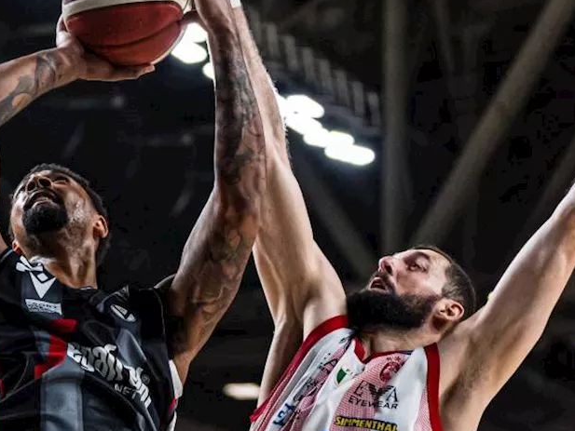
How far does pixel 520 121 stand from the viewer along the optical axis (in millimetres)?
14725

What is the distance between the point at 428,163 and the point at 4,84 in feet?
32.7

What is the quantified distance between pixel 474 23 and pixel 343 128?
1.22 m

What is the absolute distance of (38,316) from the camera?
4164 mm

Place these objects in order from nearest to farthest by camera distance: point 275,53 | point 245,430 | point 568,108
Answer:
point 275,53, point 568,108, point 245,430

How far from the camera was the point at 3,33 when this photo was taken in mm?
12561

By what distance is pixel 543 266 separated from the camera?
4.71 meters

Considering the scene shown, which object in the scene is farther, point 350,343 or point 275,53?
point 275,53

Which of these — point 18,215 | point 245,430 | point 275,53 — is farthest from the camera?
point 245,430

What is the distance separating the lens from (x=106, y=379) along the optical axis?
13.7ft

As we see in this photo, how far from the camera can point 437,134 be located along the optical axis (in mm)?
14330

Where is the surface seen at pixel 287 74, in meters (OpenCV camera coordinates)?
(0.00, -0.98, 12.31)

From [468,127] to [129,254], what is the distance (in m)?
3.74

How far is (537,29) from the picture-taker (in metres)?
11.2

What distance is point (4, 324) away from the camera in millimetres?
4143

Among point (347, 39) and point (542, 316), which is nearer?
point (542, 316)

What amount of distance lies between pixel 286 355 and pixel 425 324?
0.39 meters

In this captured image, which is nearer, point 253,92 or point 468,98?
point 253,92

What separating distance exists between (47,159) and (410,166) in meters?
2.89

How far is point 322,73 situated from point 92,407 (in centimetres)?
871

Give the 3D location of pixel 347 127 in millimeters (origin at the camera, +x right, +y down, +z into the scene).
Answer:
(438, -653, 13087)

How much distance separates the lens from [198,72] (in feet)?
43.5

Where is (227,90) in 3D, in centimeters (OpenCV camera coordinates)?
(-15, -32, 458)
